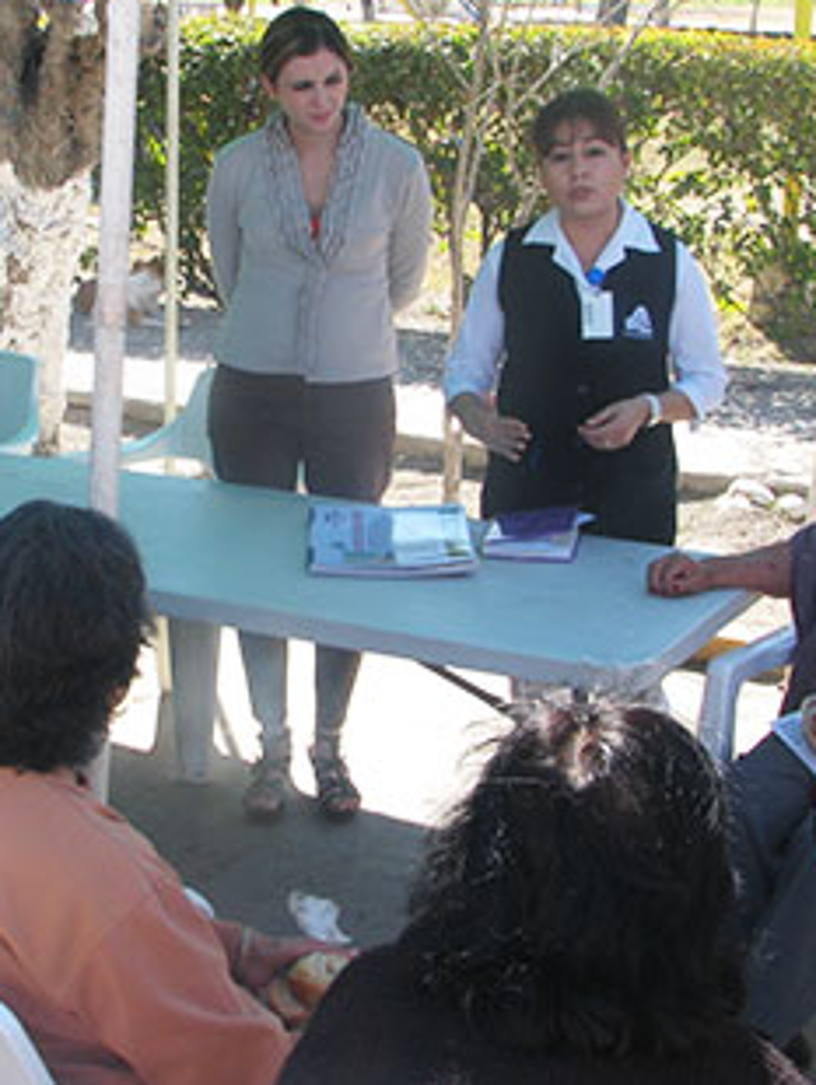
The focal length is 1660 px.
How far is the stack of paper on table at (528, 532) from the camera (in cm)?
335.2
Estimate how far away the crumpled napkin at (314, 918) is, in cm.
230.3
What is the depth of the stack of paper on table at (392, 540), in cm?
331.6
